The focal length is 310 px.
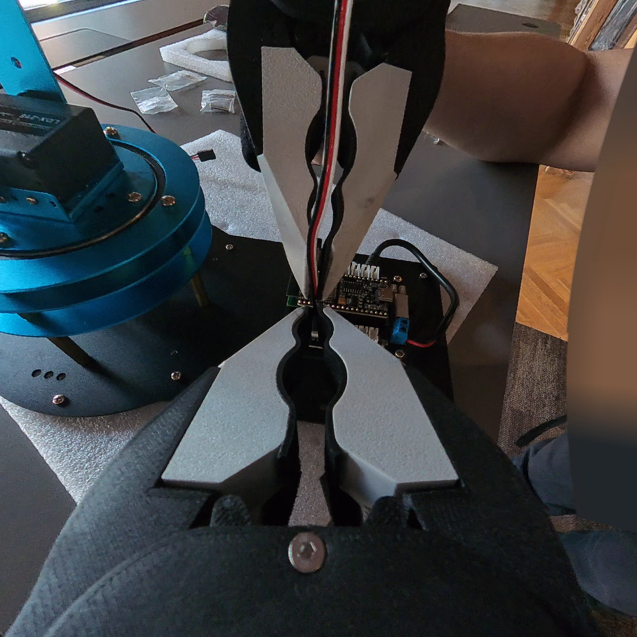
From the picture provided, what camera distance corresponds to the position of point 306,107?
0.441 feet

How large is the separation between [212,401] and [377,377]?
4.7 cm

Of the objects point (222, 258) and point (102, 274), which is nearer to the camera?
point (102, 274)

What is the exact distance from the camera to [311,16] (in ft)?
0.420

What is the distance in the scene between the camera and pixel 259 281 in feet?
0.691

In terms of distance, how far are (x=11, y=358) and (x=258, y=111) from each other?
0.587 ft

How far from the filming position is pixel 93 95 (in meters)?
0.380

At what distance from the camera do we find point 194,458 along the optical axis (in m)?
0.067

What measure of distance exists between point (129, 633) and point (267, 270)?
0.193 meters

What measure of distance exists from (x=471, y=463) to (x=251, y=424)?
0.168 ft

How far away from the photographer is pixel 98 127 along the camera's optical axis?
0.135 meters

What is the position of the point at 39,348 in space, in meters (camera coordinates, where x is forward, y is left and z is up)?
(0.169, 0.154, -0.017)

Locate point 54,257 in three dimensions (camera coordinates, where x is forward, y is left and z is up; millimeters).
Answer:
(115, 98, 22)

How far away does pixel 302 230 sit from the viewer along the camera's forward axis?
138mm

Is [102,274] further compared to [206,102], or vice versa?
[206,102]

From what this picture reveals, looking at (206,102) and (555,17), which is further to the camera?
(555,17)

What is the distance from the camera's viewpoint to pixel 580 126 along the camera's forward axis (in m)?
0.296

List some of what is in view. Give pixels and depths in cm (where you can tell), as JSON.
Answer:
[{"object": "black-red-white servo cable", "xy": [331, 135]}, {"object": "black power lead", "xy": [447, 287], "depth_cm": 20.5}, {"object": "black base plate", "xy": [128, 367], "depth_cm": 16.6}, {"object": "small black circuit board", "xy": [363, 291], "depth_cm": 17.3}, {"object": "black servo", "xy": [28, 139], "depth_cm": 11.3}]
